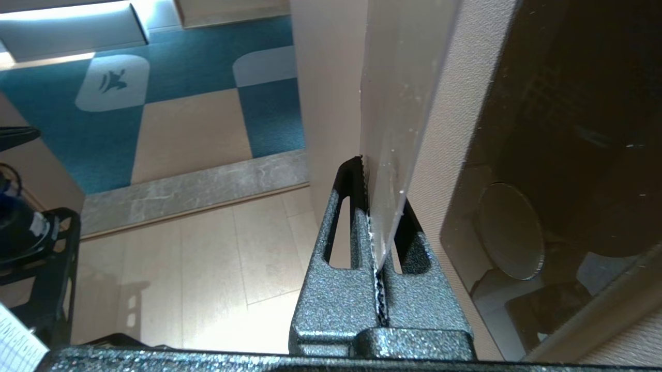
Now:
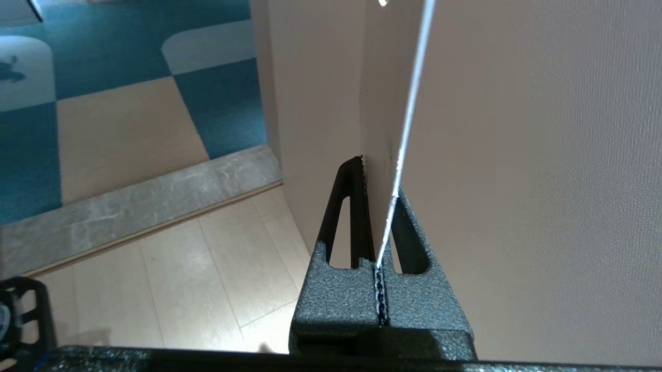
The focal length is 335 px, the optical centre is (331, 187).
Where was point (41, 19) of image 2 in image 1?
[147, 42]
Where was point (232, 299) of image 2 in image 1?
[246, 279]
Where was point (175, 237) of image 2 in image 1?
[210, 220]
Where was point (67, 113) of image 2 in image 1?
[150, 114]
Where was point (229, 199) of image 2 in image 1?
[261, 193]
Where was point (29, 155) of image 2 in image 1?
[116, 145]
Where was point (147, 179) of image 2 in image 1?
[198, 170]
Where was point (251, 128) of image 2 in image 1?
[294, 134]
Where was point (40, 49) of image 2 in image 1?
[142, 64]
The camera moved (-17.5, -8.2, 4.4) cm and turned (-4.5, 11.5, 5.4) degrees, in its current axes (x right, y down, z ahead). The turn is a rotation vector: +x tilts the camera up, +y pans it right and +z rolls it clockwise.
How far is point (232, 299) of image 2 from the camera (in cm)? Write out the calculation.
Same point in image 1: (246, 279)
Lens distortion: small
With the camera's turn undone = (246, 279) rotated by (4.5, -11.5, -5.4) degrees = (181, 268)
Shift in x = 181 − 232 = -51 px
Pixels from centre = 181 − 331 = -150 px
Depth = (focal length × move right − pixels from centre × move ahead) ÷ shift = (335 × (-17.5) − (-150) × 4.4) ÷ (-51) = (-5862.5 − (-660)) ÷ (-51) = -5202.5 ÷ (-51) = 102.0 cm
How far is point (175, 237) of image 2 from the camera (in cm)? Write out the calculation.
Same point in image 1: (210, 220)
Lens distortion: small
With the camera's turn undone = (210, 220) rotated by (4.5, -11.5, -5.4) degrees = (131, 211)
Shift in x = 131 − 175 = -44 px
Pixels from centre = 131 − 331 = -200 px
Depth = (focal length × move right − pixels from centre × move ahead) ÷ shift = (335 × (-17.5) − (-200) × 4.4) ÷ (-44) = (-5862.5 − (-880)) ÷ (-44) = -4982.5 ÷ (-44) = 113.2 cm
